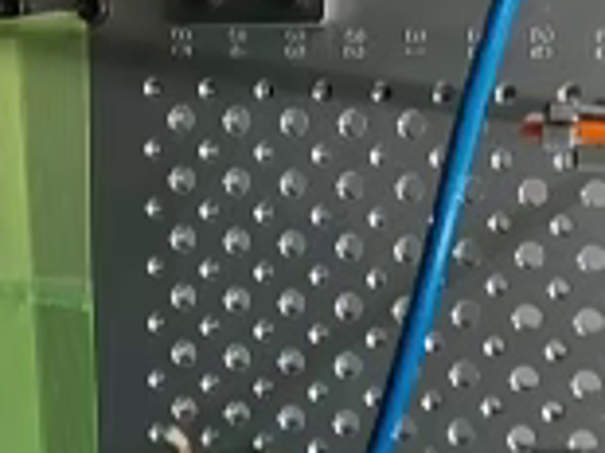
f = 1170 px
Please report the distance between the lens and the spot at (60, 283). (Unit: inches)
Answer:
16.8
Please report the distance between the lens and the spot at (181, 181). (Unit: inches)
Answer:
16.1
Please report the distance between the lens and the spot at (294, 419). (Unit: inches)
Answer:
15.9
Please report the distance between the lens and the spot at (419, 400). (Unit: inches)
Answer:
15.2
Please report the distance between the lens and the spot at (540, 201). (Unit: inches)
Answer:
14.5
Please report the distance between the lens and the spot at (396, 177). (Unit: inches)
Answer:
15.1
